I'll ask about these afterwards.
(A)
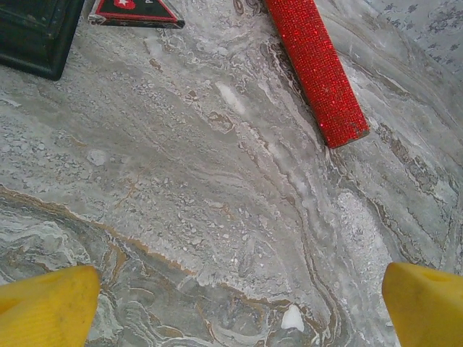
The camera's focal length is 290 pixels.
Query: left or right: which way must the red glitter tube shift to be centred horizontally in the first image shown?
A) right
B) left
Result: B
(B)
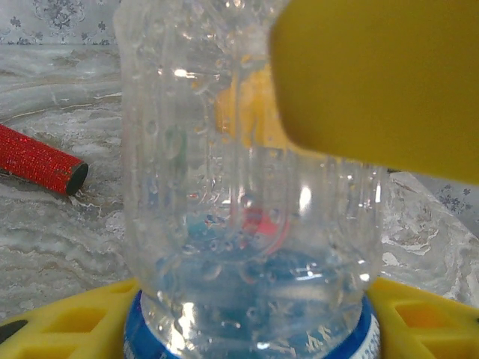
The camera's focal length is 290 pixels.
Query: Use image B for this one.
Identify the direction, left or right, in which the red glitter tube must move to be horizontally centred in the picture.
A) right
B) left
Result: A
